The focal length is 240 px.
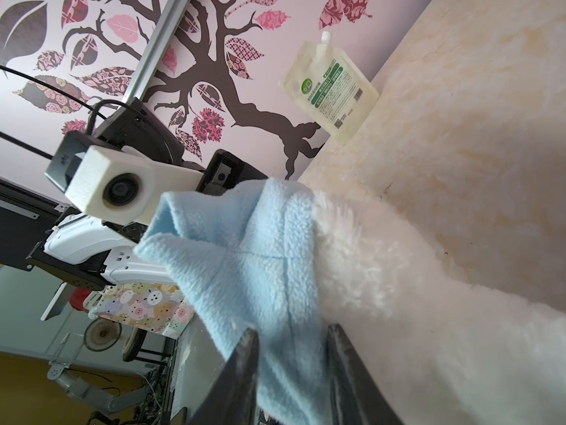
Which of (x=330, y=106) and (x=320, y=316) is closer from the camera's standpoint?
(x=320, y=316)

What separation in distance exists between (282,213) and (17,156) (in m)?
0.786

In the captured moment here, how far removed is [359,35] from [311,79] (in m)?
0.247

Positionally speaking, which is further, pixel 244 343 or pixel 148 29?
pixel 148 29

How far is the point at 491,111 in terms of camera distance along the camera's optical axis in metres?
0.306

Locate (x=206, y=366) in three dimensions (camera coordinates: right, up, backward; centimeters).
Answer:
(-18.9, -35.9, -62.2)

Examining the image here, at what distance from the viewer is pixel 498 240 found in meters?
0.246

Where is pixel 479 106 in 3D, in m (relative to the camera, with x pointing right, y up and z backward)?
(0.283, 0.143, -0.326)

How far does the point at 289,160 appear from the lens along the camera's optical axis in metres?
0.719

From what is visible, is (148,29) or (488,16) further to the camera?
(148,29)

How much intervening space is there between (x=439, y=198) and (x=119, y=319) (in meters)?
0.903

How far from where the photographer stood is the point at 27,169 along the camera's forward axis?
587 mm

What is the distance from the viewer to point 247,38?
1.822 feet

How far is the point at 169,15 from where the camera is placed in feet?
1.601

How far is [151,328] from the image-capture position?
0.807 meters

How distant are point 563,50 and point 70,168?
0.497 metres

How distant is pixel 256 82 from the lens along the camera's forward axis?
23.75 inches
